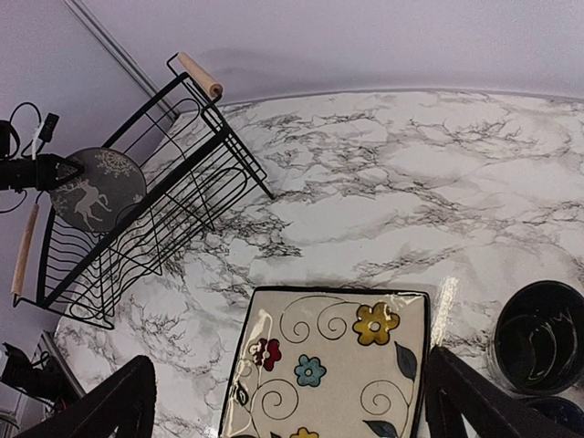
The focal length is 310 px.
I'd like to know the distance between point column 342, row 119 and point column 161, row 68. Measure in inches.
Looks like 20.6 inches.
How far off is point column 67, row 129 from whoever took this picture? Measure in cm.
I'd estimate 64.4 centimetres.
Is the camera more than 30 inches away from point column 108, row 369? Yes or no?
No.
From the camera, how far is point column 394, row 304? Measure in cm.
Around 30.0 centimetres.
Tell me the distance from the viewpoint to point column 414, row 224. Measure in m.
0.354 metres or so.
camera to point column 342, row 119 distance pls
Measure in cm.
Its depth is about 50.9 centimetres.
